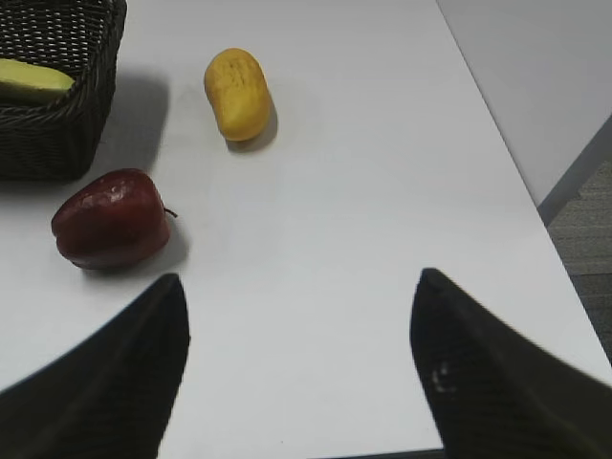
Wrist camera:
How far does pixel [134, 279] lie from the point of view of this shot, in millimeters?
377mm
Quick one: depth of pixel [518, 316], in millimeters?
356mm
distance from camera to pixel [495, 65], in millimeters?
500mm
